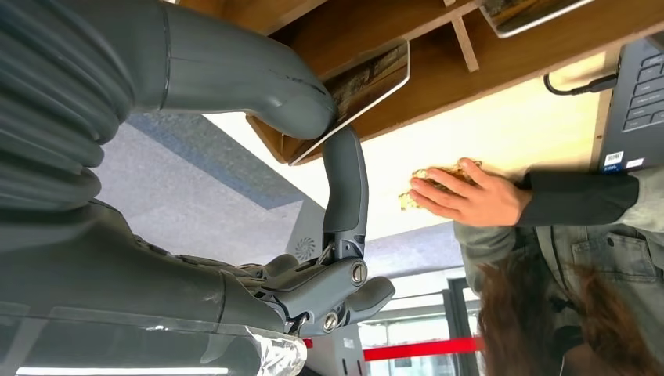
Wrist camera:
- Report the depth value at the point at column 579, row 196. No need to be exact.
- The camera is separated from the point at column 579, row 196 by 17 inches.
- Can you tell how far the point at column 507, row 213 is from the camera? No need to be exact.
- Along the camera's viewing axis, the point at column 507, row 213 is 19 inches out.
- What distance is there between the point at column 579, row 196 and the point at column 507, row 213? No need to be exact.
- Straight-line distance, the point at column 579, row 196 to the point at column 507, row 213: 3 inches.
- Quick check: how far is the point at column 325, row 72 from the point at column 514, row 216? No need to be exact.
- The point at column 325, row 72 and the point at column 514, row 216 are 17 inches apart.
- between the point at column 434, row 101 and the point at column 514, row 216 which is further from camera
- Checking the point at column 434, row 101 against the point at column 514, row 216, the farther from the camera turns out to be the point at column 514, row 216.
